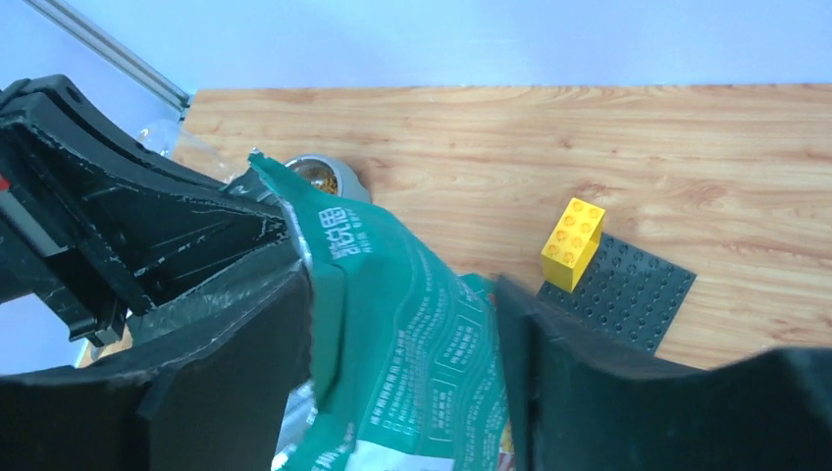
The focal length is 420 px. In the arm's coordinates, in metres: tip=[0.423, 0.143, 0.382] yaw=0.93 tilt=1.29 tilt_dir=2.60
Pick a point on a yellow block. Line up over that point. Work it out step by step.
Yellow block: pixel (570, 247)
Where the gripper would land: (517, 370)
Gap right in the image ≈ 0.070 m
Gap up in the image ≈ 0.096 m
Image right, in the arm's axes = (cos(yaw), sin(yaw)) = (cos(0.93), sin(0.93)) = (0.598, 0.802)
Image up, in the arm's axes = (-sin(yaw), cos(yaw)) = (-0.802, 0.598)
Move = gap right × image right + gap up × image up = 0.070 × (0.598, 0.802) + 0.096 × (-0.802, 0.598) = (-0.035, 0.114) m
Goal = tip + move = (0.423, 0.143) + (-0.035, 0.114) = (0.388, 0.257) m
Distance to move = √((-0.035)² + 0.114²) = 0.119 m
Lined up before moving (within 0.02 m)? 0.119 ≥ 0.02, so no
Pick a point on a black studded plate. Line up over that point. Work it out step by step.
Black studded plate: pixel (625, 299)
Where the gripper would land: (517, 370)
Gap right in the image ≈ 0.120 m
Gap up in the image ≈ 0.067 m
Image right, in the arm's axes = (cos(yaw), sin(yaw)) = (cos(0.93), sin(0.93)) = (0.598, 0.802)
Image up, in the arm's axes = (-sin(yaw), cos(yaw)) = (-0.802, 0.598)
Move = gap right × image right + gap up × image up = 0.120 × (0.598, 0.802) + 0.067 × (-0.802, 0.598) = (0.018, 0.136) m
Goal = tip + move = (0.423, 0.143) + (0.018, 0.136) = (0.441, 0.279) m
Distance to move = √(0.018² + 0.136²) = 0.137 m
Lined up before moving (within 0.02 m)? 0.137 ≥ 0.02, so no
